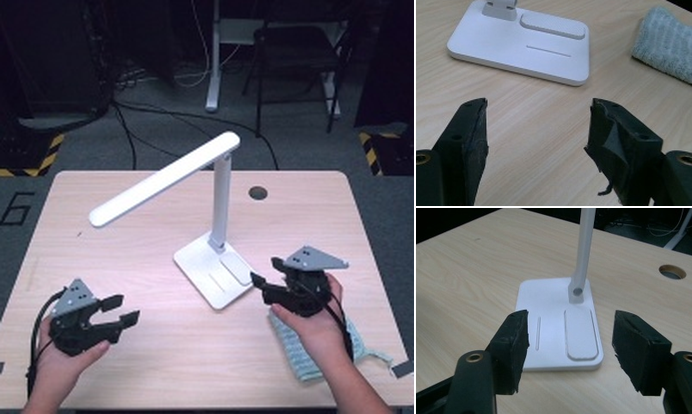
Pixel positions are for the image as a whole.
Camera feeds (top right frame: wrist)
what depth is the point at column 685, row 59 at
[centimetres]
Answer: Somewhere near 35.3 centimetres.
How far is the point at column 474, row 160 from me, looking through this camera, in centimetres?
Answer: Looks like 8.0 centimetres.
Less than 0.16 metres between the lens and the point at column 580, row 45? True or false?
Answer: False.
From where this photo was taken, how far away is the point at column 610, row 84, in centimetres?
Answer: Close to 31.1 centimetres.
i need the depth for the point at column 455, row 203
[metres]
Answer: Looks like 0.074 metres.
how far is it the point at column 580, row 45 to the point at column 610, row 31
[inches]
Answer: ~3.8 inches
